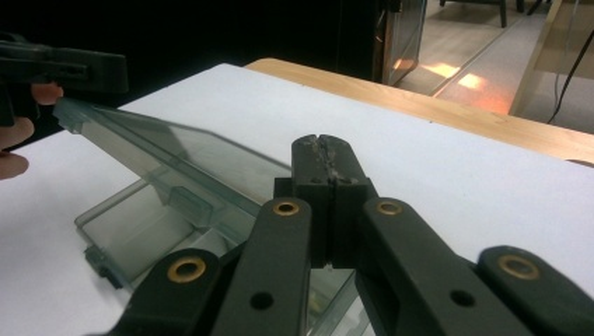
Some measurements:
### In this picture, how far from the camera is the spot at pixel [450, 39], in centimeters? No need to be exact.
247 cm

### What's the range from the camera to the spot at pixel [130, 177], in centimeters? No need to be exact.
34 cm

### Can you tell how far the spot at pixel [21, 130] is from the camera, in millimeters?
212 mm

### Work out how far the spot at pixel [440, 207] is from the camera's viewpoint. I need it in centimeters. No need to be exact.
26 cm

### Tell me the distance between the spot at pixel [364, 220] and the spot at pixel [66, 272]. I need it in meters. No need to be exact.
0.28 m

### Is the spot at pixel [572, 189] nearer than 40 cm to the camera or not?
Yes

